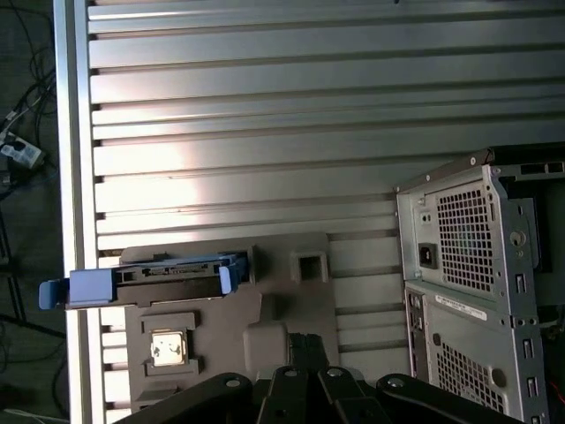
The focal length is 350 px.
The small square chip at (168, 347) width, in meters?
approximately 0.034 meters
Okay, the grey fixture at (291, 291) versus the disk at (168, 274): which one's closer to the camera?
the disk
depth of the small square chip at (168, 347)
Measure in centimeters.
approximately 34.7 centimeters
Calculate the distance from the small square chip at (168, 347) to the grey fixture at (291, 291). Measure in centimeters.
approximately 13.6 centimeters
